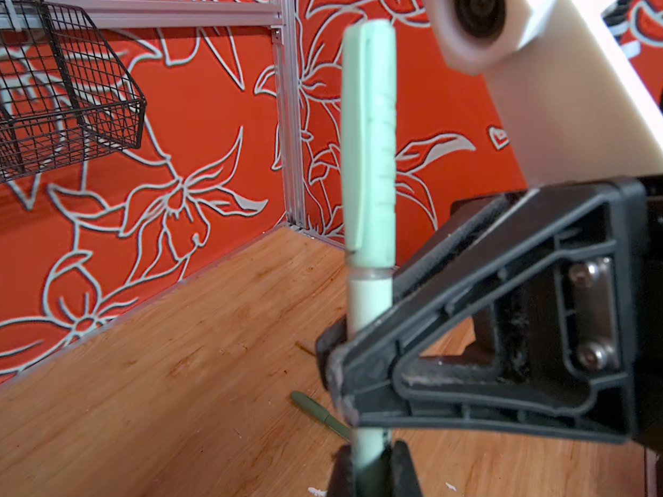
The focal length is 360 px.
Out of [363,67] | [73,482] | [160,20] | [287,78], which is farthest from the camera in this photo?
[287,78]

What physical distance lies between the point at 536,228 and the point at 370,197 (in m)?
0.043

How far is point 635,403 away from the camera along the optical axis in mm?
87

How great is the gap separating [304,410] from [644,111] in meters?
0.446

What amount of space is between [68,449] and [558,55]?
21.90 inches

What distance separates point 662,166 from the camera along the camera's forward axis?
0.301 ft

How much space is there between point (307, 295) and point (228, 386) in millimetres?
201

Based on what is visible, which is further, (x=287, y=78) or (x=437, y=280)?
(x=287, y=78)

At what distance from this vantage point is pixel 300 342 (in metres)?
0.548

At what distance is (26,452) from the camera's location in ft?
1.419

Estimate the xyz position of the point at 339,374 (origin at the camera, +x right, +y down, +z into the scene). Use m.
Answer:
(0.002, 0.027, 0.081)

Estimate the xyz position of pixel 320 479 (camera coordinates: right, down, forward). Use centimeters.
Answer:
(-0.9, 23.4, 38.8)

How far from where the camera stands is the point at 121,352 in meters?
0.547

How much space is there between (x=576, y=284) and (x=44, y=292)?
650 mm

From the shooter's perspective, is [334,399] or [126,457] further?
[126,457]

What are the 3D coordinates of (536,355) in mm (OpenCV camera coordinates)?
(59, 29, 98)

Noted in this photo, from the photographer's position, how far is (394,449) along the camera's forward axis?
0.282 ft

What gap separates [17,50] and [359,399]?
556mm

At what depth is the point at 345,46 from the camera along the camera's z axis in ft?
0.271

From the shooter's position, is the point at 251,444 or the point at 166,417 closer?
the point at 251,444

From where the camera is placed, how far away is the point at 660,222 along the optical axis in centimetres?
8.6

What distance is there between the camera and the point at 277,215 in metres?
0.875

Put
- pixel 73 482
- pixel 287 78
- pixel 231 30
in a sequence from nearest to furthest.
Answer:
1. pixel 73 482
2. pixel 231 30
3. pixel 287 78
